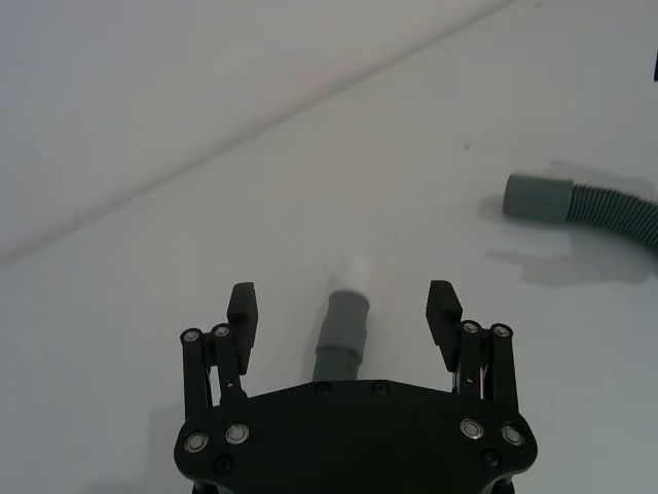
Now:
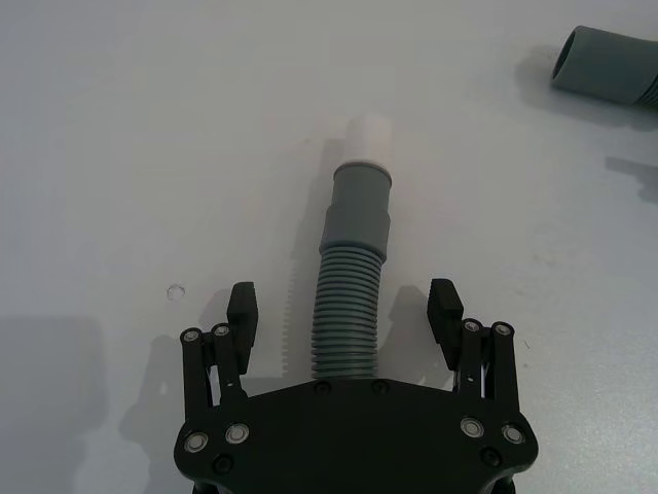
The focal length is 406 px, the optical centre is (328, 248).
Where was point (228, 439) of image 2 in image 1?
on the gripper
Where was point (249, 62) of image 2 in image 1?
[284, 248]
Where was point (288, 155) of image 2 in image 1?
[306, 308]
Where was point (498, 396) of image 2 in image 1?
on the gripper
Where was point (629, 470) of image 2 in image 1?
out of view
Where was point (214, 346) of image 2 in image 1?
on the gripper
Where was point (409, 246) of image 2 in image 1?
[386, 367]
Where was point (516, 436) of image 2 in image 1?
on the gripper
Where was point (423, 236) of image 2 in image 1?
[397, 359]
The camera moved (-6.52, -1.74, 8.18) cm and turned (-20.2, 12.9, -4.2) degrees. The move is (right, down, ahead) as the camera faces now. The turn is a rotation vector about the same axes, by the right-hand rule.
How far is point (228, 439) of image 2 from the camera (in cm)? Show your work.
Same point in image 1: it moves with the camera, so can't triangulate
Depth by eye: about 9.8 cm
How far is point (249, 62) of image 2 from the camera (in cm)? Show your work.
Same point in image 1: (284, 248)
Lens distortion: small
Corrected for the turn = (284, 248) rotated by (20.2, -12.9, 4.2) degrees = (186, 86)
Parallax in x = 186 - 249 = -63 px
Pixels from centre = 186 - 328 = -142 px
Depth = (focal length * move right - pixels from centre * move ahead) / parallax = (406 * (-6.52) - (-142) * 8.18) / (-63) = (-2647.12 - (-1161.56)) / (-63) = -1485.56 / (-63) = 23.6 cm
